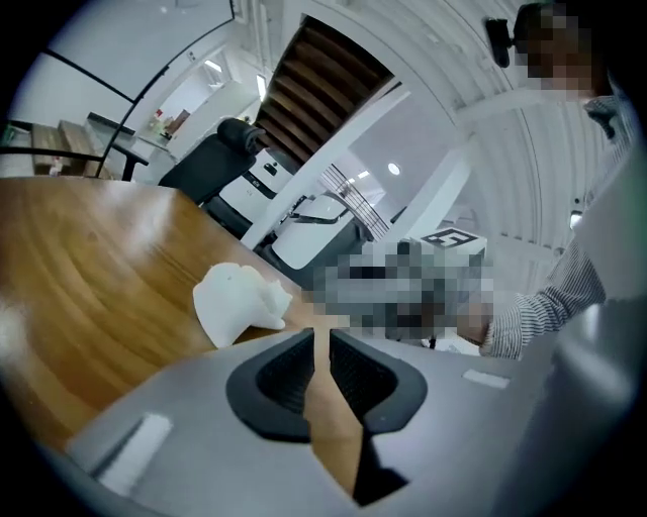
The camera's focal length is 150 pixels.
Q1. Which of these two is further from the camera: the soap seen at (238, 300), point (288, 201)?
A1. point (288, 201)

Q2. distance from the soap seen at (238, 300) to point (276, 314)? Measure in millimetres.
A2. 103

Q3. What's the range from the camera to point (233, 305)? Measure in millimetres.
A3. 147

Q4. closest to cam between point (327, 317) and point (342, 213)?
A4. point (327, 317)

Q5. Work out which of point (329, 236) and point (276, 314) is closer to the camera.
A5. point (276, 314)

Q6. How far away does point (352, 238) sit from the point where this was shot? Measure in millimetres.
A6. 1446

